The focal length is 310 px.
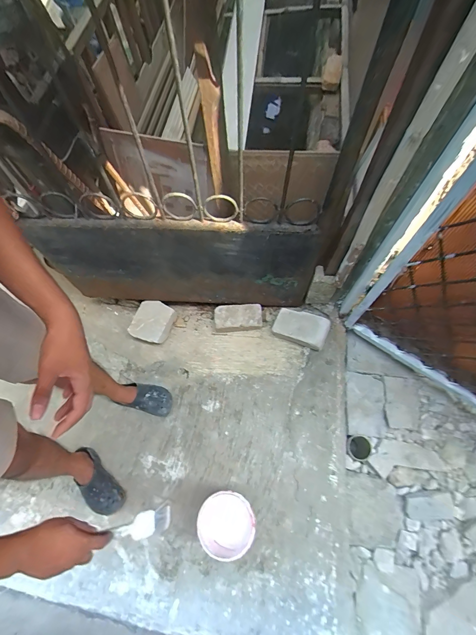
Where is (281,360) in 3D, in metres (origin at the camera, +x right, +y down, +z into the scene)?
(0.172, 0.168, 1.229)

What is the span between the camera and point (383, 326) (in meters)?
1.115

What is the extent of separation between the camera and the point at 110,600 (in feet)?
3.086

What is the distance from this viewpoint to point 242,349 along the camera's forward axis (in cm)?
126.2

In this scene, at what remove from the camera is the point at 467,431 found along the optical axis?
1152mm

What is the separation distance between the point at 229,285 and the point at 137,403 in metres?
0.552

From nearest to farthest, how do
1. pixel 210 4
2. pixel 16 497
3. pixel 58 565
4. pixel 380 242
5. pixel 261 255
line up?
pixel 58 565 < pixel 210 4 < pixel 380 242 < pixel 261 255 < pixel 16 497

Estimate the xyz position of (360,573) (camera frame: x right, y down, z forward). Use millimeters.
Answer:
(381, 799, 972)

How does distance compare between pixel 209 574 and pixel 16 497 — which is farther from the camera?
pixel 16 497

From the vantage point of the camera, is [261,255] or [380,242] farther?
[261,255]

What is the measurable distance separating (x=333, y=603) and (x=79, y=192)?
1342mm

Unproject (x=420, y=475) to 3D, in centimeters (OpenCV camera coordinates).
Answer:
(64.6, 55.9, 110.2)

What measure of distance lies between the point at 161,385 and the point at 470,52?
121.6 cm

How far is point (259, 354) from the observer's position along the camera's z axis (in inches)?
49.28

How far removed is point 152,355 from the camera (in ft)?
4.249

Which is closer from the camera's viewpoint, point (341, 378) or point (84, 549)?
point (84, 549)

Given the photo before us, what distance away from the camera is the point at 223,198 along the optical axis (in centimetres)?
80.5

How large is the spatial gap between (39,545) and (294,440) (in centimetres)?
80.0

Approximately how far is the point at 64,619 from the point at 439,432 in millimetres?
1332

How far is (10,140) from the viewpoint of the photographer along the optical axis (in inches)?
27.71

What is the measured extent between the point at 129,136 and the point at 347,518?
4.297ft

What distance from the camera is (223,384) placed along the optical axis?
1.216 meters

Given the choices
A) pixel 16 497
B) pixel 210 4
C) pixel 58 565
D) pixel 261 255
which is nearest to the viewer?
pixel 58 565
